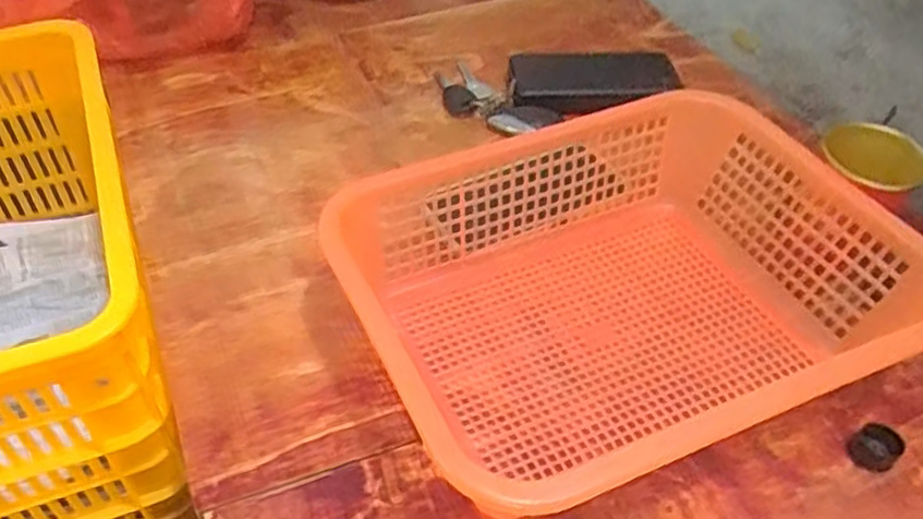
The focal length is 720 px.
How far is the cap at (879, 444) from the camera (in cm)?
44.2
